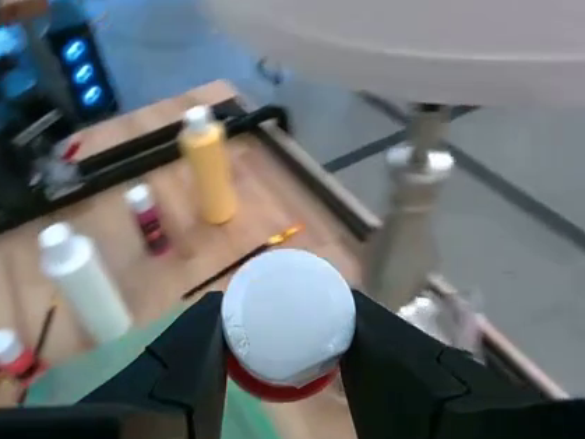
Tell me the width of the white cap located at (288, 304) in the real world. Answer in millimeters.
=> 27 mm, roughly.
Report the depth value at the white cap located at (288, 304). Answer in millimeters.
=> That's 90 mm.
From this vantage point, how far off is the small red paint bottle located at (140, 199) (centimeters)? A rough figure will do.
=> The depth is 53 cm.
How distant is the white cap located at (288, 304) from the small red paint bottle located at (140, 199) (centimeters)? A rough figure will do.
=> Somewhere around 47 cm.
